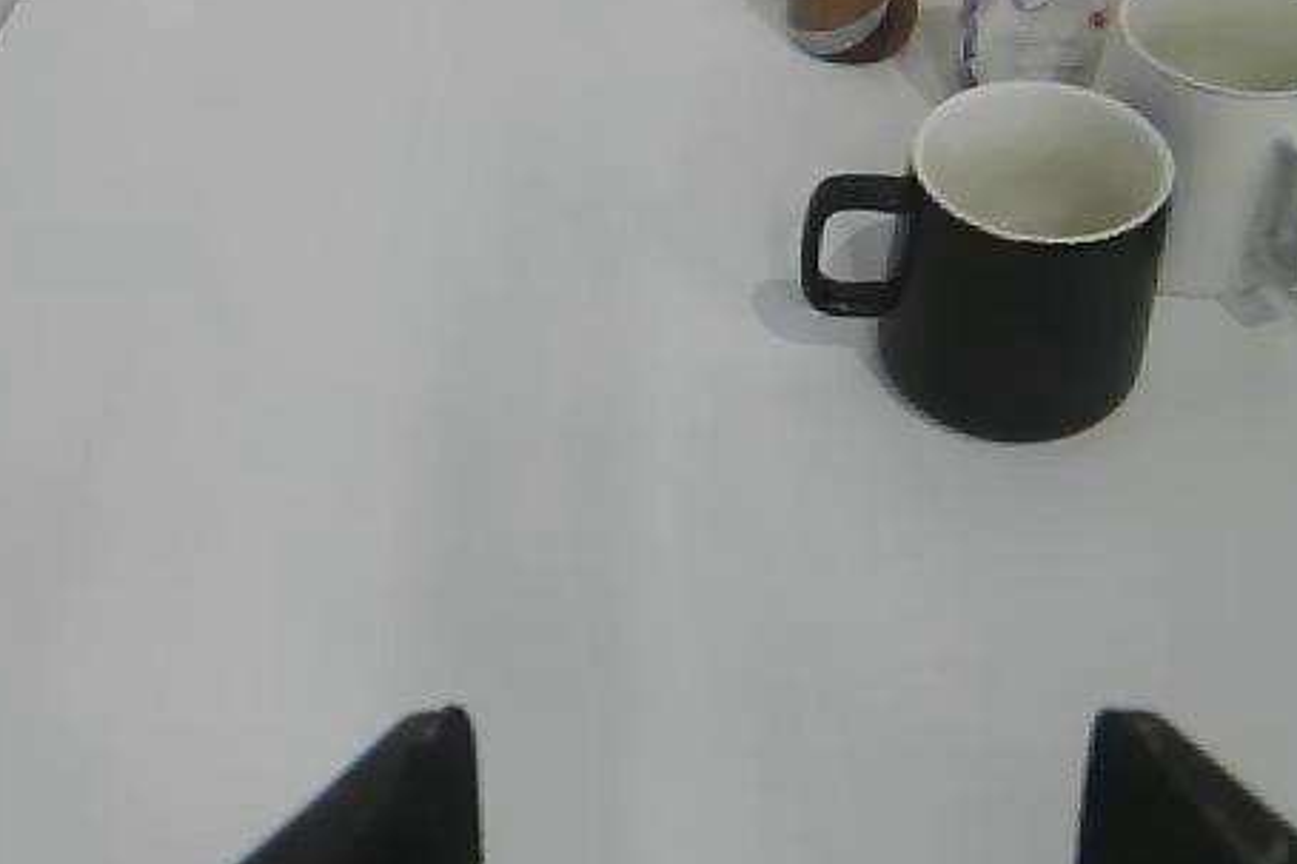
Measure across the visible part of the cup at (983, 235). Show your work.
Physical size ≈ 11.2 cm
Edges: (951, 423), (1010, 83)
Apparent size = sqrt((1010 - 951)^2 + (423 - 83)^2) = 345 px
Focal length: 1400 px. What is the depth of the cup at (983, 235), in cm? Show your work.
Depth = focal length * physical size / apparent size = 1400 * 11.2 / 345 = 45.4 cm
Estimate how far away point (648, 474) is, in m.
0.449
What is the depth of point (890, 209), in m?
0.440
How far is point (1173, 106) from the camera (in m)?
0.465
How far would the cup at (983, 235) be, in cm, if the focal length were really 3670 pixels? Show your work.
Depth = focal length * physical size / apparent size = 3670 * 11.2 / 345 = 119.1 cm
